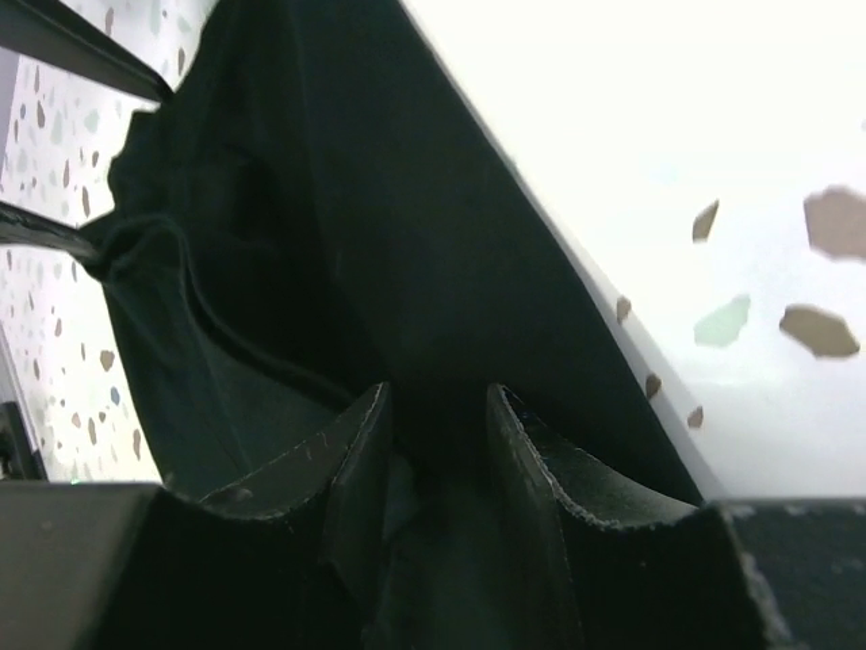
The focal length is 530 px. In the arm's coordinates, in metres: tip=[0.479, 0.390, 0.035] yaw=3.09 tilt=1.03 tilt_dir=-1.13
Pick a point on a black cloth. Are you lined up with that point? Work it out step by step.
Black cloth: at (320, 236)
Spot straight below the gripper: (453, 394)
Error right in the image ≈ -0.055 m
Error up in the image ≈ 0.050 m
Image right, in the arm's axes = (cos(yaw), sin(yaw)) = (cos(3.09), sin(3.09)) = (-0.999, 0.052)
Image up, in the arm's axes = (-sin(yaw), cos(yaw)) = (-0.052, -0.999)
Move = error right × image right + error up × image up = -0.055 × (-0.999, 0.052) + 0.050 × (-0.052, -0.999) = (0.052, -0.053) m
New position = tip + move = (0.479, 0.390) + (0.052, -0.053) = (0.531, 0.337) m
Length of the move = √(0.052² + (-0.053)²) = 0.074 m
Lined up (within 0.02 m)? 0.074 ≥ 0.02, so no
